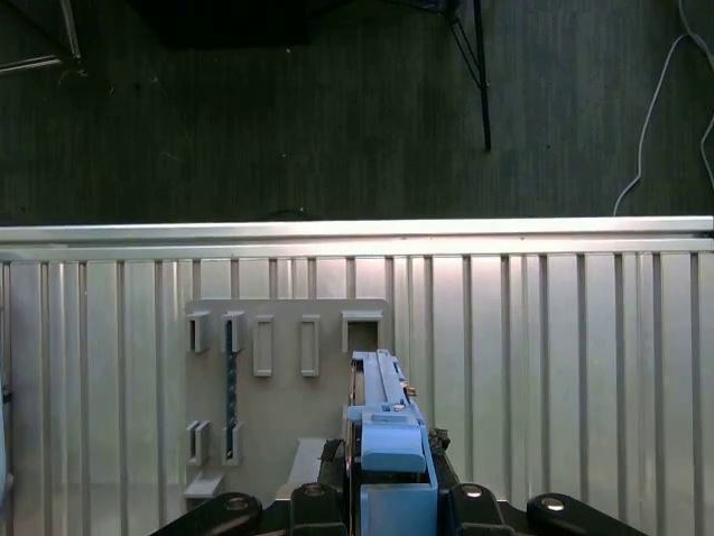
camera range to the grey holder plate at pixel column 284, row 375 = 44.3 cm
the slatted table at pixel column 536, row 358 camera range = 45.7 cm
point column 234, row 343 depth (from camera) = 42.2 cm
